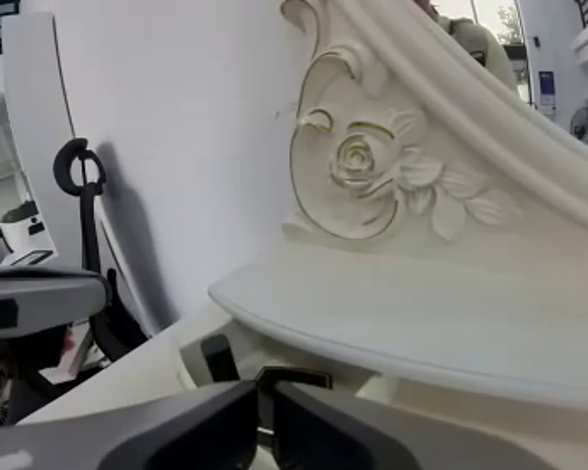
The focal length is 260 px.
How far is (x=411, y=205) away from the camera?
0.223 meters

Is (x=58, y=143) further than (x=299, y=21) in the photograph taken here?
Yes

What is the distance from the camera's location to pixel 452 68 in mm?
155

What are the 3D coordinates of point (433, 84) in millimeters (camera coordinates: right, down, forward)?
(104, -112, 168)

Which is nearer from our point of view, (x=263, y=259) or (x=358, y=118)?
(x=358, y=118)

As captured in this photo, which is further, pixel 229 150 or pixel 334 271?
pixel 229 150

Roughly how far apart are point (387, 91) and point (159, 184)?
53.5 cm

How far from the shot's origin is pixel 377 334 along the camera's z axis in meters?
0.158

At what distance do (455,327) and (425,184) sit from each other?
0.118 meters

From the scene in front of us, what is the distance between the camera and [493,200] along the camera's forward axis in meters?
0.181

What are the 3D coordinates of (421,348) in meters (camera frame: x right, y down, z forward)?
(0.079, 0.067, 0.140)

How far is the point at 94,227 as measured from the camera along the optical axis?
0.557 meters

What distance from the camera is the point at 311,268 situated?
0.258 metres

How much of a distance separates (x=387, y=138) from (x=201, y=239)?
16.97 inches

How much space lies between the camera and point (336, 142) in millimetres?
244

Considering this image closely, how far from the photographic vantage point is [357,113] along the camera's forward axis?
222 millimetres

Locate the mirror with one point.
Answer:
(536, 16)

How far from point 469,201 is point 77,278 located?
30.3 cm
